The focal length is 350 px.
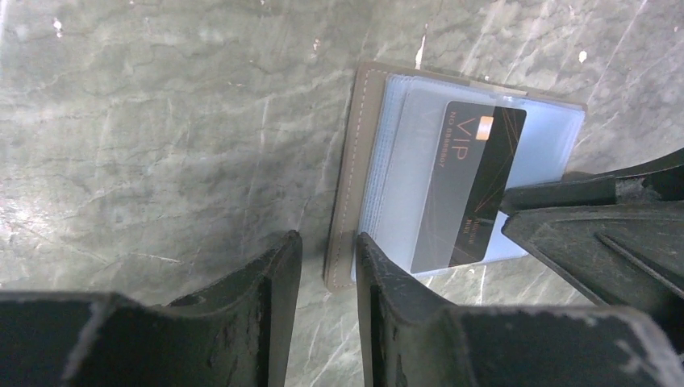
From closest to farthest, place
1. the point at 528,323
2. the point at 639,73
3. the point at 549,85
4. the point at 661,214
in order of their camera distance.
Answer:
the point at 528,323
the point at 661,214
the point at 549,85
the point at 639,73

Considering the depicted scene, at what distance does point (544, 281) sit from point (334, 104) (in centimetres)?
23.4

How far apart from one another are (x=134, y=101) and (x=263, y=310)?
0.255ft

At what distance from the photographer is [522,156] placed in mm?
186

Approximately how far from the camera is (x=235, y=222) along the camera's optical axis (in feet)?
0.450

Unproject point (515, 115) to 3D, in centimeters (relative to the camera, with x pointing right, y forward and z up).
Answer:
(8.7, 17.3, 4.0)

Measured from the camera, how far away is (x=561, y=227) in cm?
15.1

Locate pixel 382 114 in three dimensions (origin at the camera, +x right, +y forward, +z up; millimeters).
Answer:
(17, 143, 33)

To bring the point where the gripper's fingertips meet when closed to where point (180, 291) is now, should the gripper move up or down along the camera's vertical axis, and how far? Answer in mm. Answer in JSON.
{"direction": "down", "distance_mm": 20}

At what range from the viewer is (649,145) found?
273 mm

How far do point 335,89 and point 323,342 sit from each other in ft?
0.419

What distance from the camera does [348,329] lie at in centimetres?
18.8

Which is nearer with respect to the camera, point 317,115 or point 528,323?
point 528,323

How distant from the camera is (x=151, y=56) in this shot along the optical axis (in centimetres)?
10.6

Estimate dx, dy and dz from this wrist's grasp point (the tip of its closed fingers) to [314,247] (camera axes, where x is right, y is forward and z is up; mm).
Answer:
(-6, 10, -6)

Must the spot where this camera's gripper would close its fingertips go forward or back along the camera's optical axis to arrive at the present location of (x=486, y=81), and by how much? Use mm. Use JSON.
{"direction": "forward", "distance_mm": 22}

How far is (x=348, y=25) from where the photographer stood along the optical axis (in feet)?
0.427

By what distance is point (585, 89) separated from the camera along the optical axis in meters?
0.210

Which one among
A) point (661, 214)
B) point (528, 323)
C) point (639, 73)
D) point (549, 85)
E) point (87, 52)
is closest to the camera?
point (528, 323)

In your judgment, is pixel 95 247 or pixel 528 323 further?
pixel 95 247

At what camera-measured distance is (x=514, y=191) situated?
0.612ft

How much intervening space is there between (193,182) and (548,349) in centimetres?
11.9

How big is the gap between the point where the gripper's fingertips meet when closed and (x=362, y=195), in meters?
0.024

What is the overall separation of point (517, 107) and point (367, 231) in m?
0.098

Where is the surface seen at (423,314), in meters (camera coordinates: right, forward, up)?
(0.016, 0.068, -0.023)

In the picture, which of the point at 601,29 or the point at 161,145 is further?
the point at 601,29

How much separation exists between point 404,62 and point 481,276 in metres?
0.152
